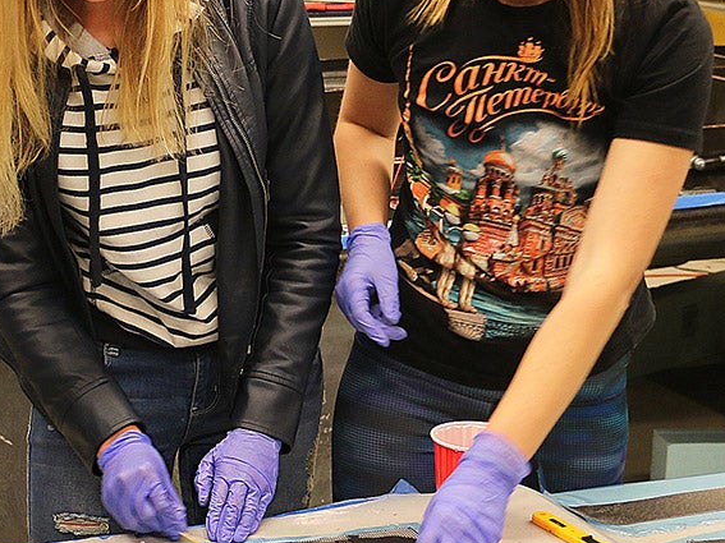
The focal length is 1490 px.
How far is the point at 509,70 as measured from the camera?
168cm

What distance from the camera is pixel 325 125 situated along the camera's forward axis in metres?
1.74

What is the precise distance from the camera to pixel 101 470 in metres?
1.61

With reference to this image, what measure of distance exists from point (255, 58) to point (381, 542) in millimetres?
551

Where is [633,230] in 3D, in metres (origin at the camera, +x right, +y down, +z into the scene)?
(0.28, -0.04, 1.60)

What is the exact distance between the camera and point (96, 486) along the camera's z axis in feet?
5.63

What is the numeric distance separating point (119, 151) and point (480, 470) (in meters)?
0.52

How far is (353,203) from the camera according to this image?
76.2 inches

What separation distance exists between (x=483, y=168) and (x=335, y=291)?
0.24m

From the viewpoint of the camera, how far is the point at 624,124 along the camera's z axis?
1.61 meters

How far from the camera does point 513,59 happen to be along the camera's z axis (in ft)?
5.52

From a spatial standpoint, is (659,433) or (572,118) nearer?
(572,118)

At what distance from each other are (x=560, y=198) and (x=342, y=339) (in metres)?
1.14

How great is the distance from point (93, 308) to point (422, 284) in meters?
0.38

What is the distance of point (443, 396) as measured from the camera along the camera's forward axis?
1773 mm

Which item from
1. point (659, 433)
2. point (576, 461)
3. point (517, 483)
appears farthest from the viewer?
point (659, 433)

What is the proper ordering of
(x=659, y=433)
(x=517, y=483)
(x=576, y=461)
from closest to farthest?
(x=517, y=483) → (x=576, y=461) → (x=659, y=433)

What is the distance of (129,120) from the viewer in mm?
1596

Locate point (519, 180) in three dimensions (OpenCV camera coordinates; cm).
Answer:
(17, -10, 169)

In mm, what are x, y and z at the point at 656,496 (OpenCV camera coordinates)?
(335, 259, 1777)

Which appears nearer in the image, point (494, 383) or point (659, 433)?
point (494, 383)

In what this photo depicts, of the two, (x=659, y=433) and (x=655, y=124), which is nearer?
(x=655, y=124)

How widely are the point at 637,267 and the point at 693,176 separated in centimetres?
199
